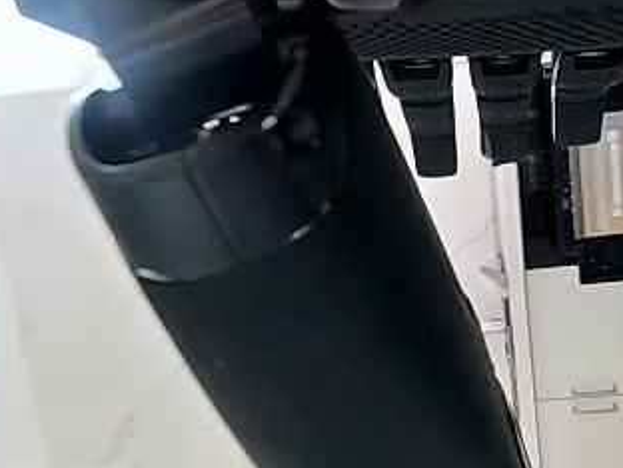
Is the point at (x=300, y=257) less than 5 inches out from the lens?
Yes
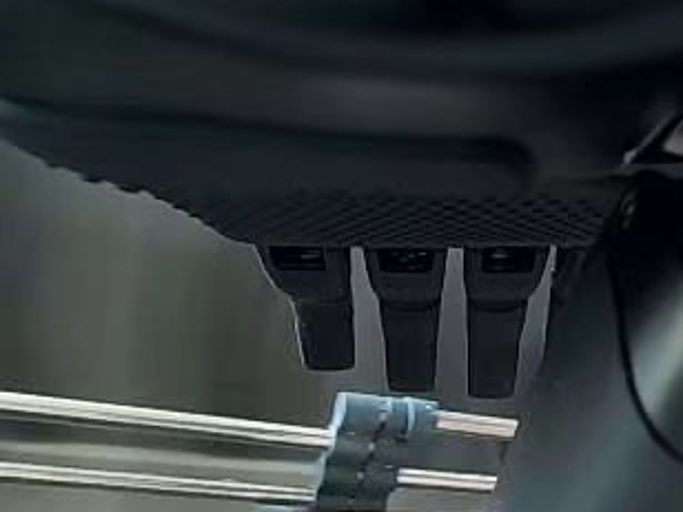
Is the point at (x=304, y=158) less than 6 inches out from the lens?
Yes
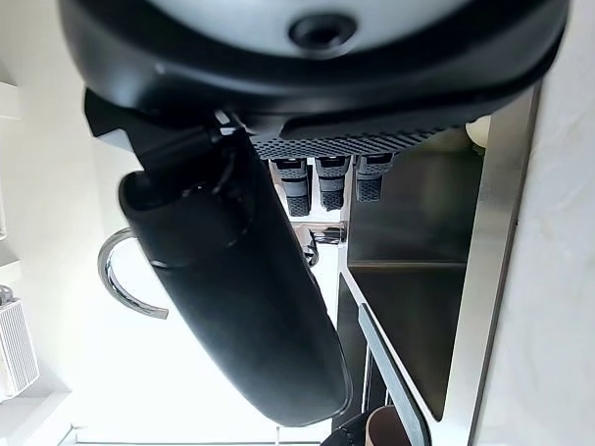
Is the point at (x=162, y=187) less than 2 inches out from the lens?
No
